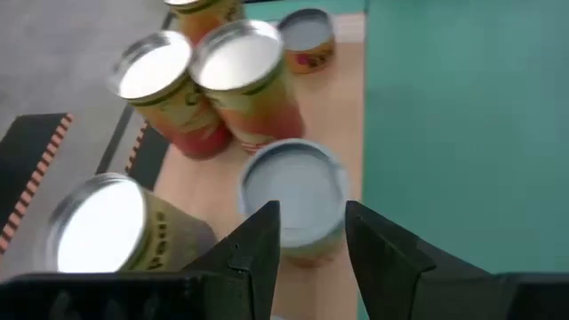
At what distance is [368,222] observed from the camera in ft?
0.274

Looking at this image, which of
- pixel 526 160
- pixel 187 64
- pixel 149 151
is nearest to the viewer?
pixel 187 64

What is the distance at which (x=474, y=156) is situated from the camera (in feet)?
1.236

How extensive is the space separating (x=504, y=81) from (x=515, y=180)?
158 millimetres

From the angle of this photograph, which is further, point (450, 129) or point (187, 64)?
point (450, 129)

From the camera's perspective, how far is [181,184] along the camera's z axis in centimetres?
27.7

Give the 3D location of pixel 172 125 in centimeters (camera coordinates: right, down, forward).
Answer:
(-9.3, -3.0, 23.3)

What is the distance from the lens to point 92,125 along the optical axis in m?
1.778

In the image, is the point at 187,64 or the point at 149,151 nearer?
the point at 187,64

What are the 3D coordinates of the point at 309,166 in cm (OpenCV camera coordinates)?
(1.3, 0.2, 17.1)

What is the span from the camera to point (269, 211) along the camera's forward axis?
94 millimetres

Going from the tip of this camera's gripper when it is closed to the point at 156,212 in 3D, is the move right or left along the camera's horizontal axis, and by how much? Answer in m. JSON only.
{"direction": "left", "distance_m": 0.087}

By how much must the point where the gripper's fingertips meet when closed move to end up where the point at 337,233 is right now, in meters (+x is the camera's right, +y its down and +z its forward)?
(0.017, 0.019, 0.047)

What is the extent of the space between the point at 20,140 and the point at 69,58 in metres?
0.721

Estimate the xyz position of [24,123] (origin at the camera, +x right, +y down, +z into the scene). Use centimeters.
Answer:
(-175.8, -26.5, 190.8)

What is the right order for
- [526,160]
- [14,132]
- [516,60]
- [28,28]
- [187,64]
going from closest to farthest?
1. [187,64]
2. [526,160]
3. [516,60]
4. [14,132]
5. [28,28]

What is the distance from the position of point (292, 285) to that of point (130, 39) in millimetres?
2436

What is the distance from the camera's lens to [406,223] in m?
0.357

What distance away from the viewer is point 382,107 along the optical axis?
0.438 meters

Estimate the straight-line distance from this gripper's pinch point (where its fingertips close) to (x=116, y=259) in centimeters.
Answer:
11.2

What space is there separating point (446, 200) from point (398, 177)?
0.208 ft

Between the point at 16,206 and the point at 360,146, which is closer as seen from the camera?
the point at 360,146

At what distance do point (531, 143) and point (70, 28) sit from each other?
120.31 inches

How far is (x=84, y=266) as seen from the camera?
153mm

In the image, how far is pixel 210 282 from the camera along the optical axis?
0.036 metres

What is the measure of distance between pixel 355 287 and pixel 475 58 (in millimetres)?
422

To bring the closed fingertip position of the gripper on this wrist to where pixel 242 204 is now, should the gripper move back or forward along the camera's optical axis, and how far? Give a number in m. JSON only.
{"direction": "forward", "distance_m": 0.053}
